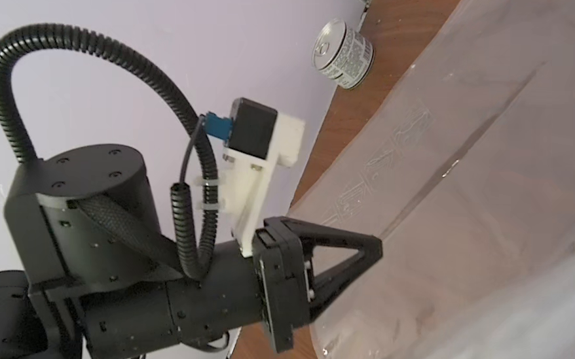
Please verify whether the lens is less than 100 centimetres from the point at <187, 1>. yes
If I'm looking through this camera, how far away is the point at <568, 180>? 39.4 centimetres
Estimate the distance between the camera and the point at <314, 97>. 78.0 centimetres
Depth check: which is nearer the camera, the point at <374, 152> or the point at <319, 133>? the point at <374, 152>
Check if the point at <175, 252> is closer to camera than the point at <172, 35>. yes
